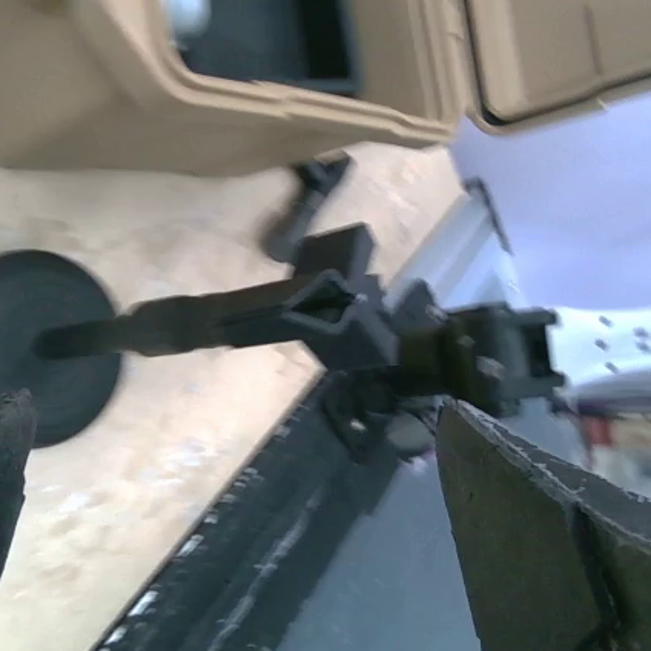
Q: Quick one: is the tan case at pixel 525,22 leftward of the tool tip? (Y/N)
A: N.
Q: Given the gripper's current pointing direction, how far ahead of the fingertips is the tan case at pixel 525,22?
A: Around 0.322 m.
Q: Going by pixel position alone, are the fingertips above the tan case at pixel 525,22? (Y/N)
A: N.
